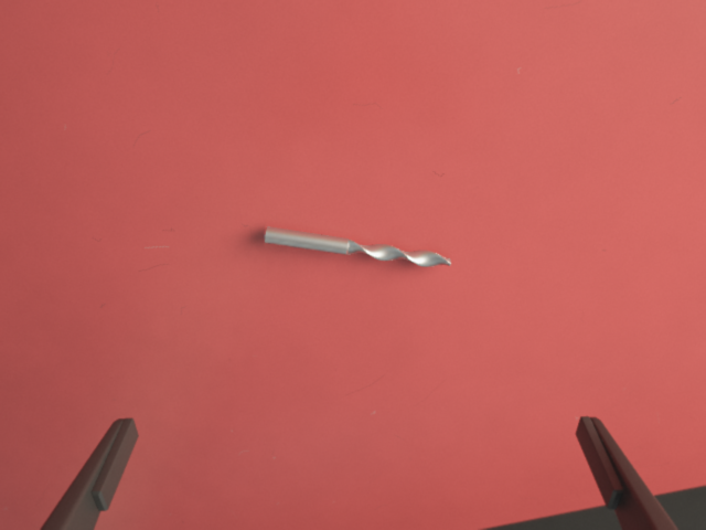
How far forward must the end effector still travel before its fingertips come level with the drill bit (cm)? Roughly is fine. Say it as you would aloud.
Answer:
nine centimetres
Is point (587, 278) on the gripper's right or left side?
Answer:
right
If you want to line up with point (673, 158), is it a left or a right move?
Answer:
right
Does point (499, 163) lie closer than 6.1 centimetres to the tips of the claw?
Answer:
no
